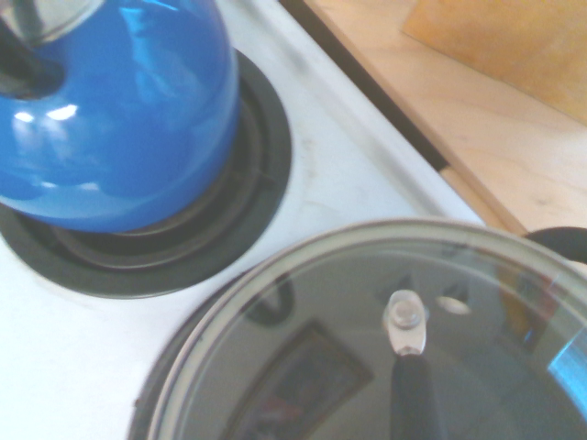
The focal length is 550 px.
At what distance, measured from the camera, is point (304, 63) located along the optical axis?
0.37 meters

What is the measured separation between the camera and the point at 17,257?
1.030ft

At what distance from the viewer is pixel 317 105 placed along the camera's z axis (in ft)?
1.17

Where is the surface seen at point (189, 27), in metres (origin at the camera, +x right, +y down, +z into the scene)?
(-0.048, -0.086, 0.255)

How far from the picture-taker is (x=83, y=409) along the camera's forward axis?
11.55 inches

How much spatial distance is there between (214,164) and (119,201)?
5.6 centimetres

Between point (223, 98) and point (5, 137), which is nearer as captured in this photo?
point (5, 137)

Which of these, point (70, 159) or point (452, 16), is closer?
point (70, 159)

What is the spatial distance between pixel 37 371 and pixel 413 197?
0.759 feet

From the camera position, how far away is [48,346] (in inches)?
11.99

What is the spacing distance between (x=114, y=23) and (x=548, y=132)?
0.836 ft

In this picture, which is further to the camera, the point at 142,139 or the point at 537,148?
the point at 537,148

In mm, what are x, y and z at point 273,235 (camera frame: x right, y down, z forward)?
(-12, 12, 327)

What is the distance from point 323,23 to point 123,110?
0.19 meters

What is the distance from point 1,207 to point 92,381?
0.12 m

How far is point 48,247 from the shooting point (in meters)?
0.31

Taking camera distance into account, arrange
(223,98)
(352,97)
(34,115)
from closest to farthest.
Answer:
(34,115) → (223,98) → (352,97)

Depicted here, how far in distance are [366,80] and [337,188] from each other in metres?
0.08

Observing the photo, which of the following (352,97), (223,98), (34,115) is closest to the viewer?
(34,115)

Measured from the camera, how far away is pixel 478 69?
352 mm

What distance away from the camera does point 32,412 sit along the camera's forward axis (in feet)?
0.96

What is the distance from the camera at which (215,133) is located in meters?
0.28

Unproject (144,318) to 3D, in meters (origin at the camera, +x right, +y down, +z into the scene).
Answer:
(-0.083, 0.057, 0.310)
